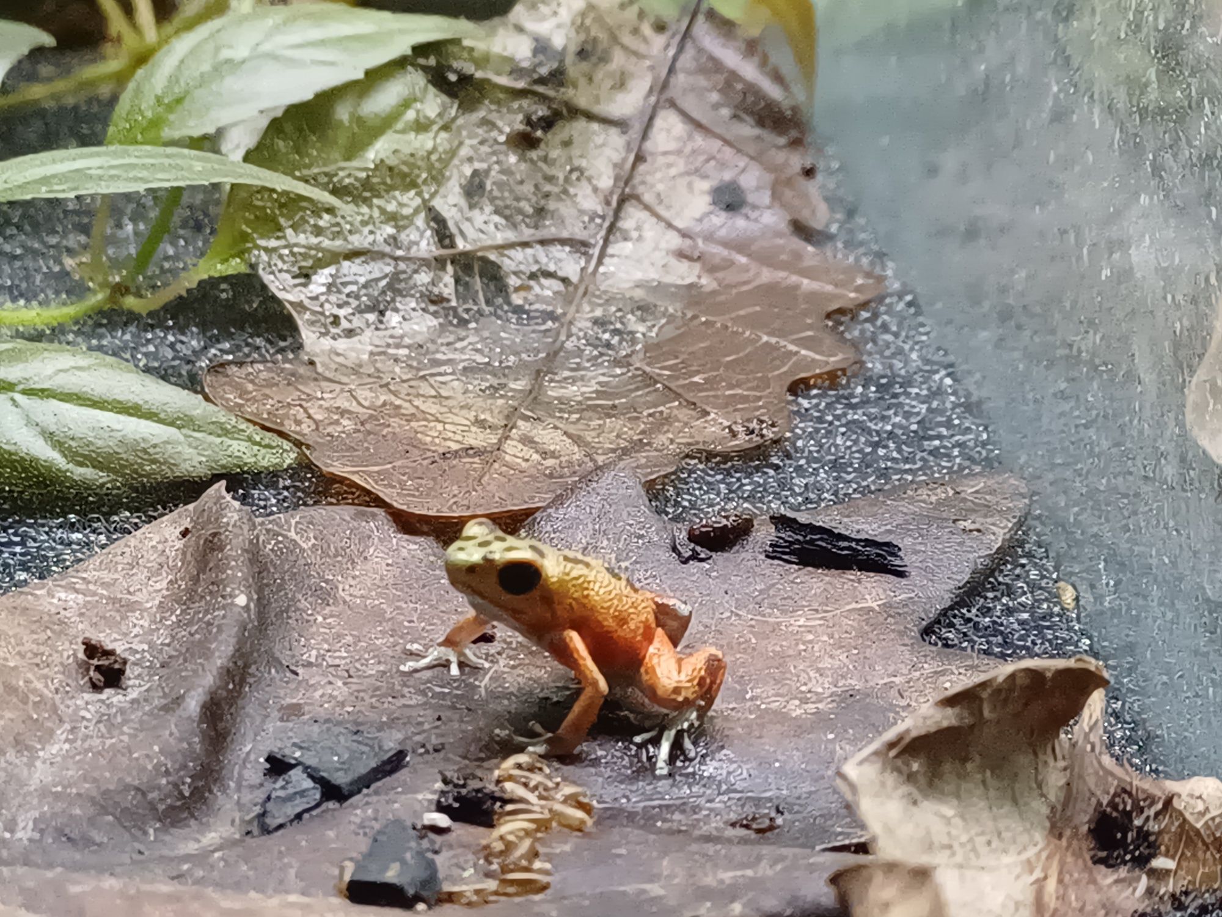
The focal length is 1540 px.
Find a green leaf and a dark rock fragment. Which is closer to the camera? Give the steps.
Green leaf: at (340, 149), depth ≈ 13.8 cm
Dark rock fragment: at (832, 549), depth ≈ 10.4 cm
Compare the depths: 10.4 < 13.8
Closer to the camera: dark rock fragment
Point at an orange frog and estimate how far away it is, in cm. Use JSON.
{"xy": [579, 632], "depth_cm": 9.2}
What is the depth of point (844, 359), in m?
0.130
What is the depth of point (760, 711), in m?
0.090
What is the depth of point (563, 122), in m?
0.149
